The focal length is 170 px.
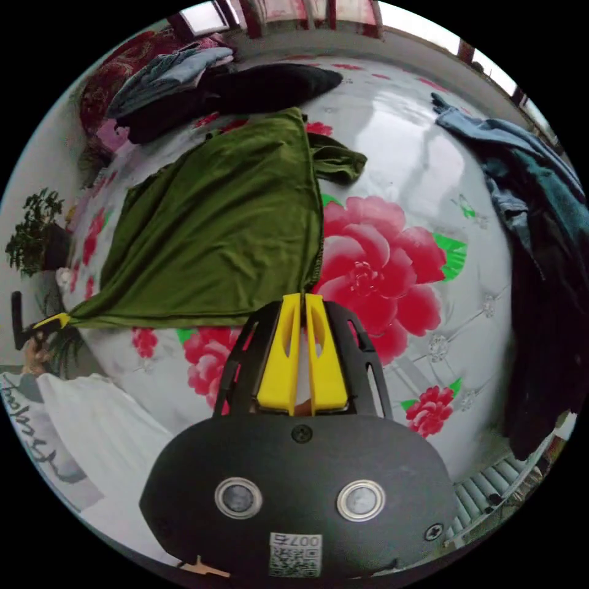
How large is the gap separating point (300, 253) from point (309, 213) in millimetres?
70

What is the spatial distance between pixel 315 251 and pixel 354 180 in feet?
0.537

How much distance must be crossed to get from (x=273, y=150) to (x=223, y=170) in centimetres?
10.5

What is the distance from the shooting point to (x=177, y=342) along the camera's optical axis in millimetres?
272

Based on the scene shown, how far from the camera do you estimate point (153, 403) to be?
0.862ft

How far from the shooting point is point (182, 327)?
0.273 metres

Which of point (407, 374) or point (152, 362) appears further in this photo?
point (152, 362)

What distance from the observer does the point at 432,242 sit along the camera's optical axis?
0.223 m

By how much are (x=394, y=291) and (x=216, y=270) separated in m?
0.281

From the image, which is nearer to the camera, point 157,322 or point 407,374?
point 407,374

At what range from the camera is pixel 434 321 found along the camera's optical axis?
0.211 meters

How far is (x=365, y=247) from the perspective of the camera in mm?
239

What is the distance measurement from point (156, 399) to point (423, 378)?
50.5cm

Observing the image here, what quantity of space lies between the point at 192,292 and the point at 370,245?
0.986 ft

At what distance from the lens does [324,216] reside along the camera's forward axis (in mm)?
253

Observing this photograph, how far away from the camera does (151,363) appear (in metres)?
0.274

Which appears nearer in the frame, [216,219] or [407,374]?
[407,374]

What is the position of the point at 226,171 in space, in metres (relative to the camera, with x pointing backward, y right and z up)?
(-0.260, -0.126, 0.245)

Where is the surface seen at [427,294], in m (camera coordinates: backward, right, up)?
(-0.217, 0.207, 0.009)

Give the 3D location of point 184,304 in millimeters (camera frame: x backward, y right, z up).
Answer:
(-271, -191, -7)

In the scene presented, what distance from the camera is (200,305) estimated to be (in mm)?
267
